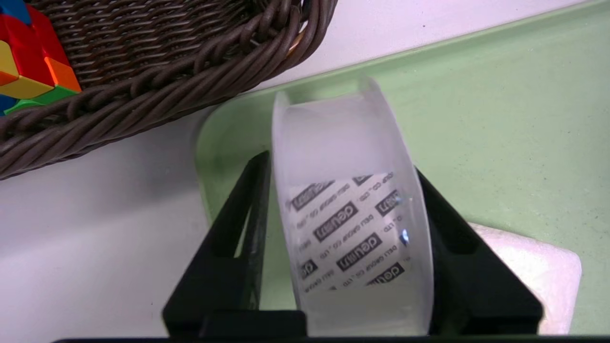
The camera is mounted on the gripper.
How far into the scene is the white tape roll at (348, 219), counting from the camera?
The white tape roll at (348, 219) sits about 9.3 centimeters away.
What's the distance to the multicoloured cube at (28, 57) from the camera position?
15.5 centimeters or so.
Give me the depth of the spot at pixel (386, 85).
It's roughly 18.9 centimeters from the lens.
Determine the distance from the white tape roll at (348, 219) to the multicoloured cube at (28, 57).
I'd say 18.1 centimeters.
